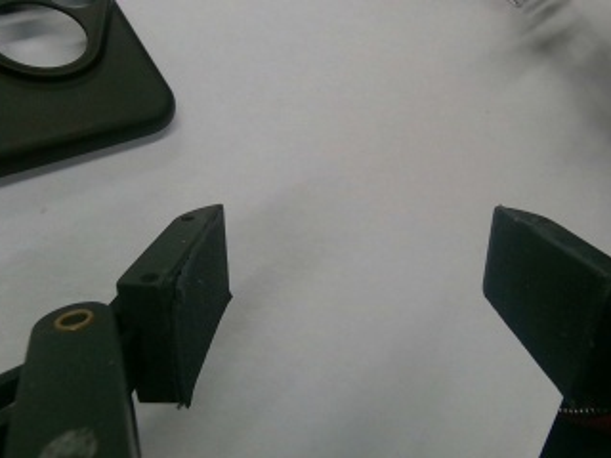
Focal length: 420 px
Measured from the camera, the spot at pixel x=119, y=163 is 14.8 cm away.
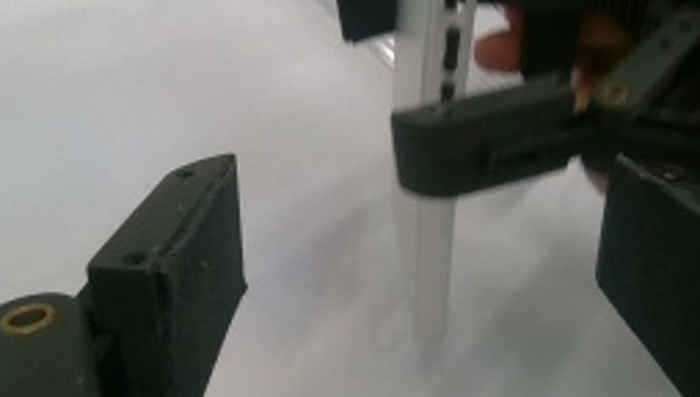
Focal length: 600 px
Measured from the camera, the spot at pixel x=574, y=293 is 30.8 cm away.
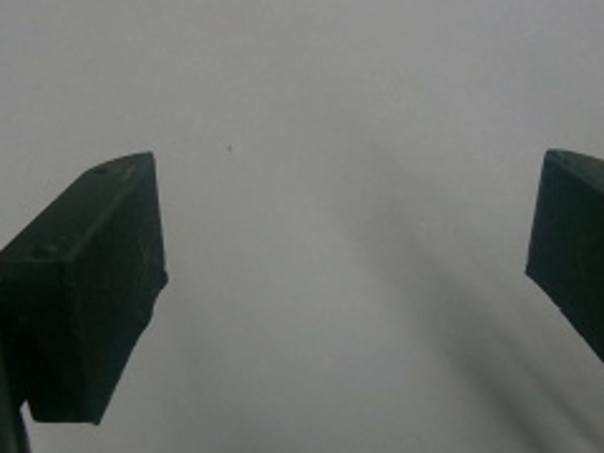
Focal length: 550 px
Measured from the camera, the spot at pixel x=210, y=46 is 20.7 cm away.
